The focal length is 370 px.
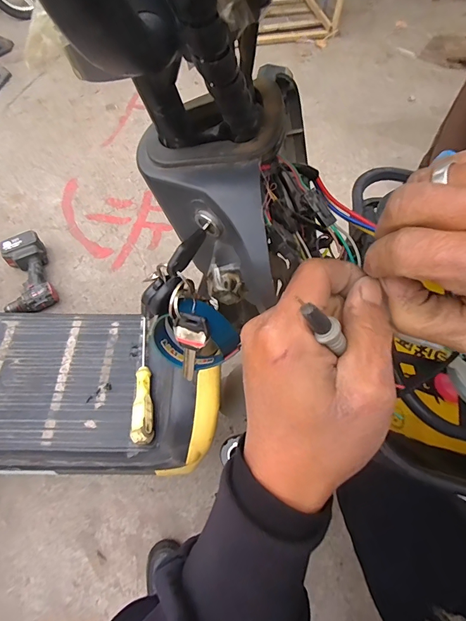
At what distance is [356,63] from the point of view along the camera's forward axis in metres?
1.686

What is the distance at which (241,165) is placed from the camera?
7.84 inches

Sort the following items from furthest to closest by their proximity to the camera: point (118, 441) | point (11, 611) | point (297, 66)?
point (297, 66)
point (11, 611)
point (118, 441)

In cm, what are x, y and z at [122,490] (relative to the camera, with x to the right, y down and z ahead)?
(-23.8, 37.8, 79.6)

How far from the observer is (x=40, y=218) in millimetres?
1157

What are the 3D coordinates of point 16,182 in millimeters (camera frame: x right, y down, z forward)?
(-786, -464, 1237)

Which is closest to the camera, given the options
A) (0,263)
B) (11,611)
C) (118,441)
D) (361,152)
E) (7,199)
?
(118,441)

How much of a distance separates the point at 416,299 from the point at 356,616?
0.779 m

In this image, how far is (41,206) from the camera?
1.190 metres

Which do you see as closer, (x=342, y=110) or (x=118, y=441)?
(x=118, y=441)

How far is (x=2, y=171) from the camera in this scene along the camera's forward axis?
4.130 feet

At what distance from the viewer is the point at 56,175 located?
127.2 cm

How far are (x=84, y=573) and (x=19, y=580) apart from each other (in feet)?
0.387

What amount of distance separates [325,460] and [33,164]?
1481 mm

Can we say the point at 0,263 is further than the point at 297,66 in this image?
No

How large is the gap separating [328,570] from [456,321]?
2.441ft

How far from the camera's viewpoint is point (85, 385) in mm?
571

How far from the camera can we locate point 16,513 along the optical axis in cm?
75.8

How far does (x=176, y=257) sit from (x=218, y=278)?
3.1 cm

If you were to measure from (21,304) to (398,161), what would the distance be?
1.346m

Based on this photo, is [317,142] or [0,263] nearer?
[0,263]

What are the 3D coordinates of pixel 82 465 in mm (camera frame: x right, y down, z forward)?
(-230, 233, 559)

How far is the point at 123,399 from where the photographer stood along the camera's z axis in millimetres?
572
